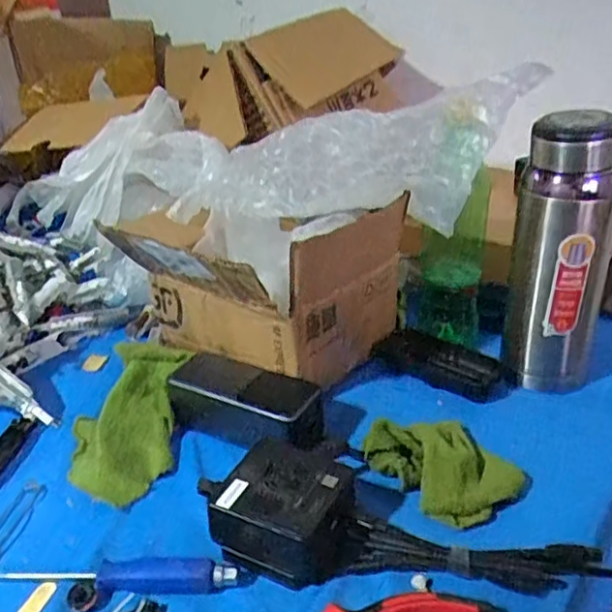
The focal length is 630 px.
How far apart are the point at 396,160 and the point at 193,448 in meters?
0.303

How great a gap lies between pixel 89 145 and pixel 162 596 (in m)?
0.562

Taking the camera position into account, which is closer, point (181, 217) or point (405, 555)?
point (405, 555)

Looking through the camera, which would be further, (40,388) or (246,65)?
(246,65)

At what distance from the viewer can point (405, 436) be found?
19.51 inches

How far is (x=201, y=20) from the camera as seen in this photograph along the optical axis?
1.283 meters

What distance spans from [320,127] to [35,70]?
0.691 meters

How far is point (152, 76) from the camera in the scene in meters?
1.163

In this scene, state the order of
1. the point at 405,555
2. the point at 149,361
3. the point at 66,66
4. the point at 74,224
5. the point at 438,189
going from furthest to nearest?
the point at 66,66, the point at 74,224, the point at 149,361, the point at 438,189, the point at 405,555

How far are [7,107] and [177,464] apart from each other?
81.7 centimetres

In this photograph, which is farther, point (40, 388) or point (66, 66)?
point (66, 66)

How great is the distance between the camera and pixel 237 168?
64.3cm

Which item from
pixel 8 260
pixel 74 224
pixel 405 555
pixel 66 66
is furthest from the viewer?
pixel 66 66

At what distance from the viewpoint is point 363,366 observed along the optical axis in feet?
1.974

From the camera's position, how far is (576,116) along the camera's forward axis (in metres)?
0.491

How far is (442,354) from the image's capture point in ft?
2.008

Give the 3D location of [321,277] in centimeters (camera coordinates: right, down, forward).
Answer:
(1.2, -2.3, 51.1)

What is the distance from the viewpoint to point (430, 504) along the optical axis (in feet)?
1.496

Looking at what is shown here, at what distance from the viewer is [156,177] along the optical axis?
0.716 m

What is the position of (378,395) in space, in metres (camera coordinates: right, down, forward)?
(0.065, 0.081, 0.573)

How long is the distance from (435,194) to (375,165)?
0.065 metres

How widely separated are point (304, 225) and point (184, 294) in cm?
13.7

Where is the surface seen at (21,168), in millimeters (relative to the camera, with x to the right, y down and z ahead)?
(-491, -237, 1092)
